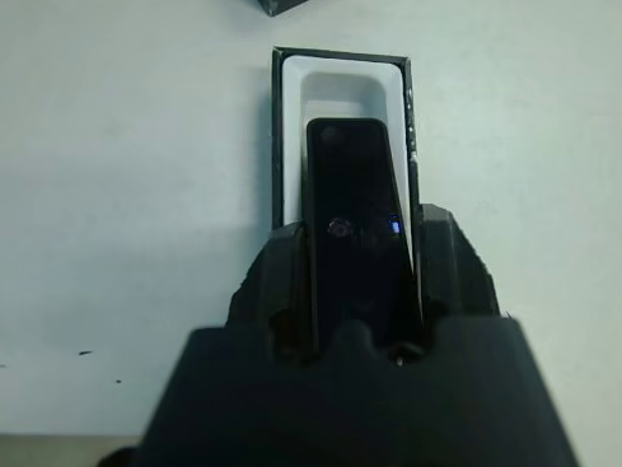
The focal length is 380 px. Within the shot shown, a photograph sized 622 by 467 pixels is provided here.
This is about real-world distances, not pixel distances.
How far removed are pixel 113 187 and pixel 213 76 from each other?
5.4 cm

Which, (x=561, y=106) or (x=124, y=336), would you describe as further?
(x=561, y=106)

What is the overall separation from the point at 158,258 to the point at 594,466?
7.21 inches

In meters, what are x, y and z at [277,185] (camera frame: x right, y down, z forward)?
(-0.010, -0.015, 0.124)

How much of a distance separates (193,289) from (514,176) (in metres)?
0.134

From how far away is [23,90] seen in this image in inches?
5.67

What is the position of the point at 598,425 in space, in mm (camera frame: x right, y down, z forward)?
(115, 77, 136)

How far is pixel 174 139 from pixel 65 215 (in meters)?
0.044

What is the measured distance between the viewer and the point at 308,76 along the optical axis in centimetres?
12.9

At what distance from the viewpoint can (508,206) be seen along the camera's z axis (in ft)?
0.487

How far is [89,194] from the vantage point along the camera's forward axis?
0.139 metres

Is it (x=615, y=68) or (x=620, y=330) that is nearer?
(x=620, y=330)

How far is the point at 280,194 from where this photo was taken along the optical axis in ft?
0.400

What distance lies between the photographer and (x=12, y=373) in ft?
0.423

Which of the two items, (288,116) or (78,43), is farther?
(78,43)

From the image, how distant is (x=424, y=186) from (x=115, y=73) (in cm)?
12.2

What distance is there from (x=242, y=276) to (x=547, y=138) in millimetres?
141

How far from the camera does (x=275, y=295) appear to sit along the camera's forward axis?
83 millimetres

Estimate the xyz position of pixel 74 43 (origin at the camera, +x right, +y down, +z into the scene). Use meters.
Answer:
(-0.085, -0.068, 0.148)

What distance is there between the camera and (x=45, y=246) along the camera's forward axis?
136 millimetres

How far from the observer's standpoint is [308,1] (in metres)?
0.157
